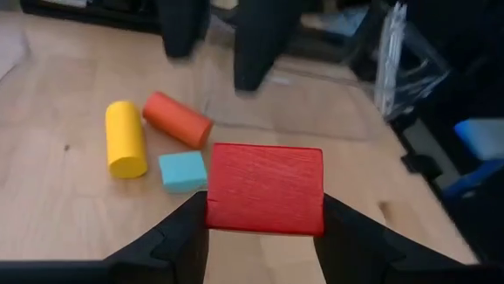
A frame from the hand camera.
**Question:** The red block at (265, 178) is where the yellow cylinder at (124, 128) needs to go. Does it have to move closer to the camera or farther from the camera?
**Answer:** closer

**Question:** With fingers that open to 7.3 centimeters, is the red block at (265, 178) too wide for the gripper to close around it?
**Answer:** no

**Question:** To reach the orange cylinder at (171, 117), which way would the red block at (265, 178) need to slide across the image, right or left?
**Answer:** left

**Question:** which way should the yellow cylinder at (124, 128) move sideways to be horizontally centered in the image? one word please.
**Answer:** right

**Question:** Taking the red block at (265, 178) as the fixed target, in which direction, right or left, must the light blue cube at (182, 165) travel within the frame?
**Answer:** right

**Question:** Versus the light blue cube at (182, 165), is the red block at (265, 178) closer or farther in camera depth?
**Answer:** closer

